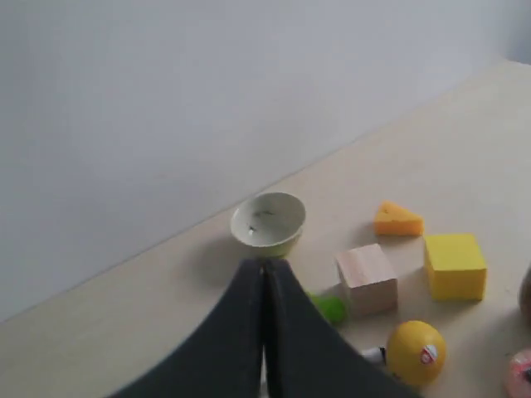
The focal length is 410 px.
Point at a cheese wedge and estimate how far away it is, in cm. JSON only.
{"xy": [393, 220], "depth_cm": 63.0}
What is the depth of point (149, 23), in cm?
56.0
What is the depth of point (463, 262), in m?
0.507
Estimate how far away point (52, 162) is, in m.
0.584
